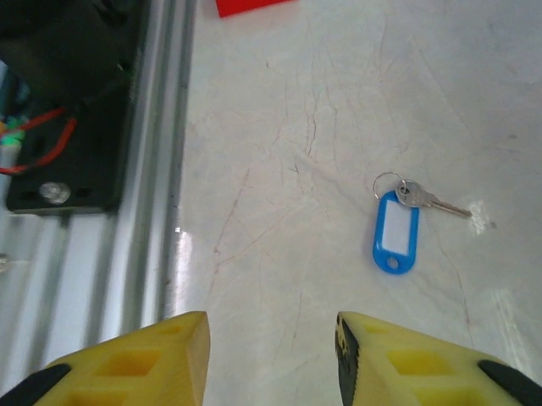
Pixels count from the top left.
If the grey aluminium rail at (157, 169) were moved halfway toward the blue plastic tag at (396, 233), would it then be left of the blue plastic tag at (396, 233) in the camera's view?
yes

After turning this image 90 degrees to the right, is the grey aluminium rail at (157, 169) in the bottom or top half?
top

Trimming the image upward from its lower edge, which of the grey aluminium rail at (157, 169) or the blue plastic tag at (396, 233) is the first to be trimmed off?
the blue plastic tag

